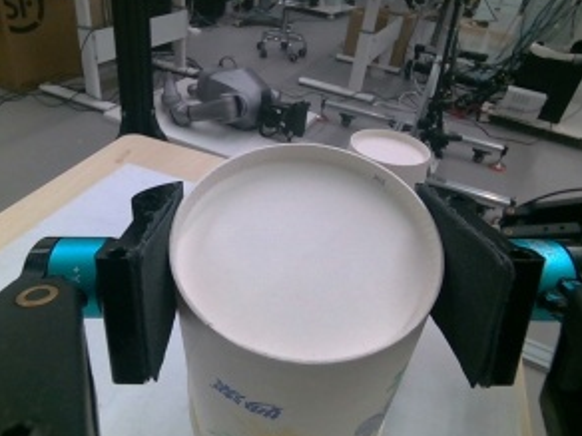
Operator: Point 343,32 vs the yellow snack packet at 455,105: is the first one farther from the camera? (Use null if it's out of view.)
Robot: null
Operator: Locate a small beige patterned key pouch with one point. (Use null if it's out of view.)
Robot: null
Operator: Quick one: point 172,225 nearer the lens than point 417,395?
Robot: Yep.
Operator: Measure the straight-line distance from point 513,247 to the paper cup at 305,299. Report lengths in centimeters. (Use null if it's out of view.)
Robot: The distance is about 3.7 centimeters.
